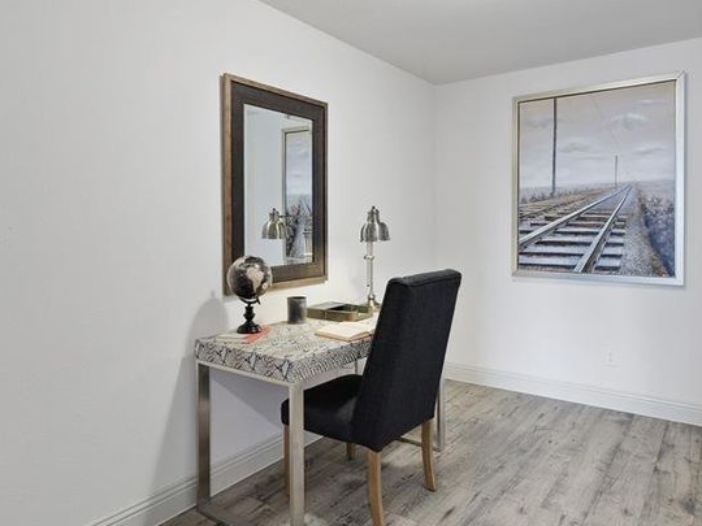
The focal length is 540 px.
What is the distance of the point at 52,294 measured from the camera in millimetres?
1957

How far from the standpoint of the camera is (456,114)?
13.8 feet

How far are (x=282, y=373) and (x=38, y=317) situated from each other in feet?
2.89

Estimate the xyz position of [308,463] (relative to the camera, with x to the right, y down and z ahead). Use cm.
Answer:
(-22, 106, 295)

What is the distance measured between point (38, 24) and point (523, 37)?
8.39 ft

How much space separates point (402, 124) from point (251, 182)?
1.63 metres

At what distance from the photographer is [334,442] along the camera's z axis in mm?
3241

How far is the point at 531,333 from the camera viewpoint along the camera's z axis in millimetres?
3938

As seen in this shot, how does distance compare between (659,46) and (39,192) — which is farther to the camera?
(659,46)

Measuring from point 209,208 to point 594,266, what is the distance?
261 cm

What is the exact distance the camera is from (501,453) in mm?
2974

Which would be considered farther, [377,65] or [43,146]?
[377,65]

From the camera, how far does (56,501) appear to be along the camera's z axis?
2007 millimetres

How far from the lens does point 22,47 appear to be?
1825mm

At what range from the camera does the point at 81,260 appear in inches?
80.1

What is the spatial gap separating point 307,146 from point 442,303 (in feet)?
4.16

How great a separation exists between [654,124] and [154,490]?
3.47 meters

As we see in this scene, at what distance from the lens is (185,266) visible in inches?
94.6

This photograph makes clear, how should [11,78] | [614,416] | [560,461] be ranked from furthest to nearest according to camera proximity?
[614,416], [560,461], [11,78]

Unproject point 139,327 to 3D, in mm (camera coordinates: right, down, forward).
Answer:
(-860, 260, 2241)

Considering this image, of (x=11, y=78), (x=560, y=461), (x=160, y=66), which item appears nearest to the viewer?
(x=11, y=78)

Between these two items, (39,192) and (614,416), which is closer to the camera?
(39,192)

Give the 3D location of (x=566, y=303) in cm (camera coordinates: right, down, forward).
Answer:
(153, 28, 379)
